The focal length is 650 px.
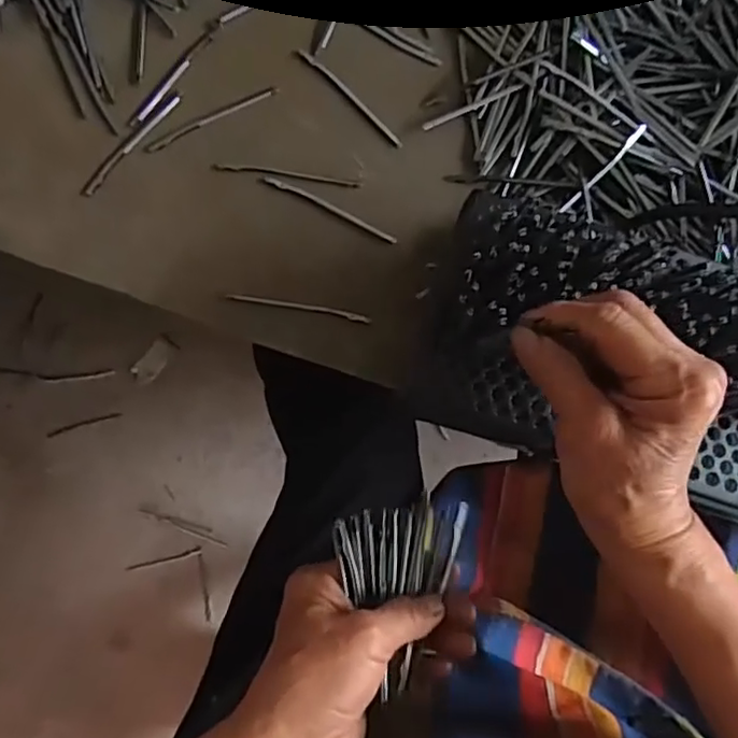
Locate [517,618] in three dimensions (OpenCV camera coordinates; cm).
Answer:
(9.7, 16.2, 42.5)

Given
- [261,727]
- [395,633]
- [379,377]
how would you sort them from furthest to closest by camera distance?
[379,377]
[395,633]
[261,727]

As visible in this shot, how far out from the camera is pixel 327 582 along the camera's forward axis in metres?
0.332

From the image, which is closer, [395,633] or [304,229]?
[395,633]

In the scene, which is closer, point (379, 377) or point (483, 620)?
point (483, 620)

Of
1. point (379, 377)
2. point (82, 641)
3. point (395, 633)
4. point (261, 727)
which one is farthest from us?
point (82, 641)

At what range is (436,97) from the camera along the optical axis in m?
0.501

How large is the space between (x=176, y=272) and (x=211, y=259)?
1.02 inches

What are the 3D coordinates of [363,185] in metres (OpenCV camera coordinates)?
(-0.004, -0.137, 0.490)

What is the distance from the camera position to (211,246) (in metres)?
0.474

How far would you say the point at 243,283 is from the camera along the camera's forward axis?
475 millimetres

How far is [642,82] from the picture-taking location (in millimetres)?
498

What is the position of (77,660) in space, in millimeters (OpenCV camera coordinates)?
(-397, 397, 893)

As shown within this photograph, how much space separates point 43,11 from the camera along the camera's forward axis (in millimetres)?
484

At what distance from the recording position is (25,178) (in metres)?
0.462

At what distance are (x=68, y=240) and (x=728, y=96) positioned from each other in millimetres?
481

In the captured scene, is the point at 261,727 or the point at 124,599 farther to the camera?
the point at 124,599

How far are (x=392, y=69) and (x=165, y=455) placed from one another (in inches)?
25.51

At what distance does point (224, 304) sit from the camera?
1.539 ft

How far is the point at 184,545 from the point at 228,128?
634 mm

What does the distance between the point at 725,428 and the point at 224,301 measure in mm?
338

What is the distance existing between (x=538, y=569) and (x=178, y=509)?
22.89 inches

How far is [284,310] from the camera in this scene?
47.8 centimetres
